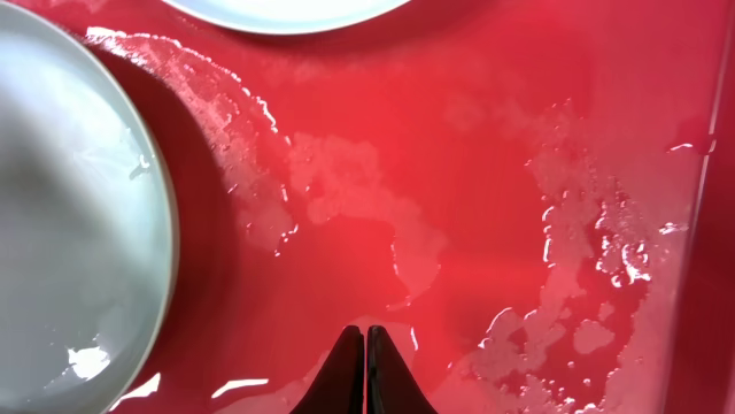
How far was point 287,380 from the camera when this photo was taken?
15.8cm

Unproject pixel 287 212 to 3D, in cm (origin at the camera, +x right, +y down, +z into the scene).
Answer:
(-3.2, 0.3, 15.5)

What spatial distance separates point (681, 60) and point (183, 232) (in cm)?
21.1

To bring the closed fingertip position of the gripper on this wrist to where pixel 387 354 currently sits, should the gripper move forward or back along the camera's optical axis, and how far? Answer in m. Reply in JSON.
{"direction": "back", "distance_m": 0.020}

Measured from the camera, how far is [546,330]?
0.15 m

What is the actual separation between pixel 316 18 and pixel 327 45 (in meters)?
0.01

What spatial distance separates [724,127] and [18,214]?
0.29 meters

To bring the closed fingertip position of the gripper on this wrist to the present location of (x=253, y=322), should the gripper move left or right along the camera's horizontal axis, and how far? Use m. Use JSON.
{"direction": "left", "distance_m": 0.047}

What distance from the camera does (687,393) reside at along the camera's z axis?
145 mm

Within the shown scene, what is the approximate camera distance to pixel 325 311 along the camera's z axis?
15.6 centimetres

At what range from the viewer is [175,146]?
156 mm

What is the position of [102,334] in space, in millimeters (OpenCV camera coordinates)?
(-113, 56, 160)

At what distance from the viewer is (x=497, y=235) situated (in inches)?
5.91

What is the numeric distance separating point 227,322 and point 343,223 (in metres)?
0.07

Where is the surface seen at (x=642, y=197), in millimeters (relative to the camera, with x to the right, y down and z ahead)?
(110, -3, 146)

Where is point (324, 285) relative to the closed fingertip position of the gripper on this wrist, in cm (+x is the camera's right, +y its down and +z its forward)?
(-1.6, -0.1, 6.1)

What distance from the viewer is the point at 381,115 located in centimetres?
15.1

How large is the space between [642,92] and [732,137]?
0.118 ft

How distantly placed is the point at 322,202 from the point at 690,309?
15.2cm

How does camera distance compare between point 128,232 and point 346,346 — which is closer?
point 346,346

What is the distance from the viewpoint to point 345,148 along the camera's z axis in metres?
0.15

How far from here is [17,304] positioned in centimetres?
16.2

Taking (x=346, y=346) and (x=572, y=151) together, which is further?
(x=572, y=151)

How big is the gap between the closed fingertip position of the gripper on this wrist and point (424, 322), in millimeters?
65
